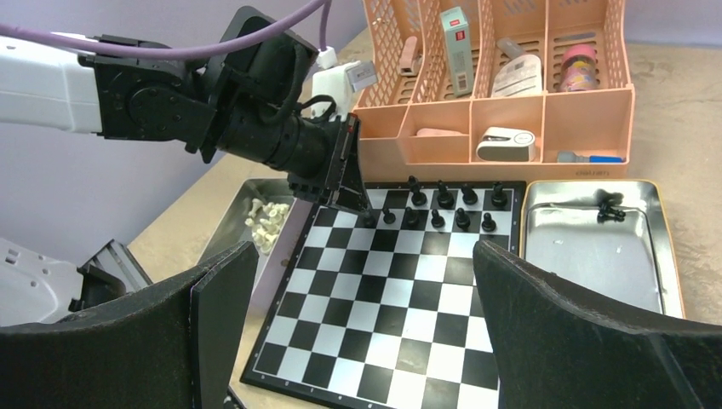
Say which is more distant from the camera: the surface at (473, 326) or the surface at (512, 17).
a. the surface at (473, 326) b. the surface at (512, 17)
b
Say which is more distant from the camera: the surface at (37, 25) or the surface at (585, 382).
a. the surface at (585, 382) b. the surface at (37, 25)
b
Say which is more distant from the camera: the surface at (492, 205) or the surface at (550, 59).
a. the surface at (550, 59) b. the surface at (492, 205)
a
